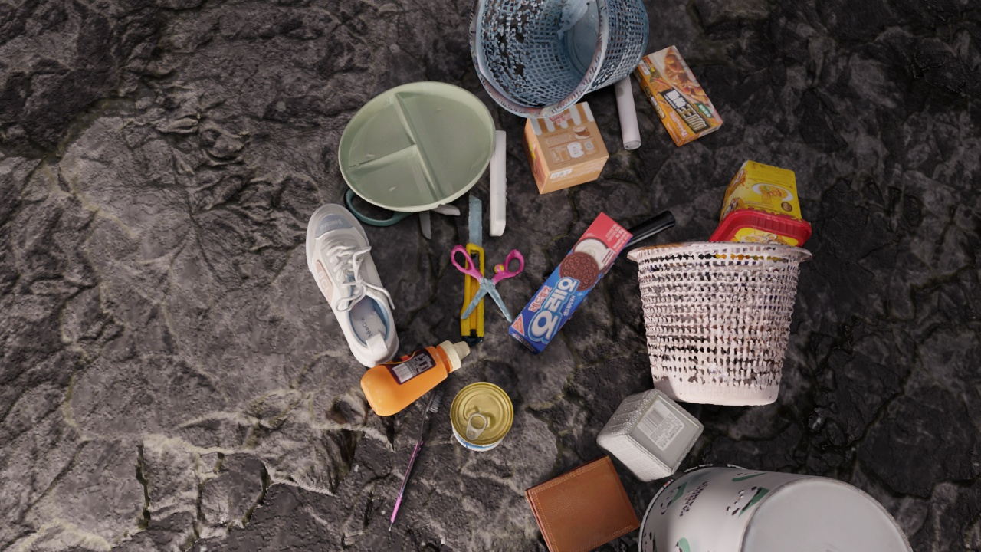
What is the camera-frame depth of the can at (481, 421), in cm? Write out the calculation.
Edges: (481, 382), (481, 451)
Physical size across the view ~ 8.8 cm
Size in the image = 451 - 382 = 69 px
Focal length ~ 700 px
Distance = focal length * physical size / size in the image = 700 * 8.8 / 69 = 89.3 cm
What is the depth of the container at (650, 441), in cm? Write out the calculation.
Edges: (616, 410), (683, 460)
Physical size across the view ~ 10.6 cm
Size in the image = sqrt((683 - 616)**2 + (460 - 410)**2) = 84 px
Distance = focal length * physical size / size in the image = 700 * 10.6 / 84 = 88.3 cm
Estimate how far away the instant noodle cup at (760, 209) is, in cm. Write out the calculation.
Edges: (711, 235), (811, 234)
Physical size across the view ~ 14.3 cm
Size in the image = sqrt((811 - 711)**2 + (235 - 234)**2) = 100 px
Distance = focal length * physical size / size in the image = 700 * 14.3 / 100 = 100.1 cm
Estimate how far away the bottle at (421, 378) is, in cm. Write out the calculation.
Edges: (366, 399), (469, 347)
Physical size across the view ~ 15.1 cm
Size in the image = sqrt((469 - 366)**2 + (399 - 347)**2) = 115 px
Distance = focal length * physical size / size in the image = 700 * 15.1 / 115 = 91.9 cm
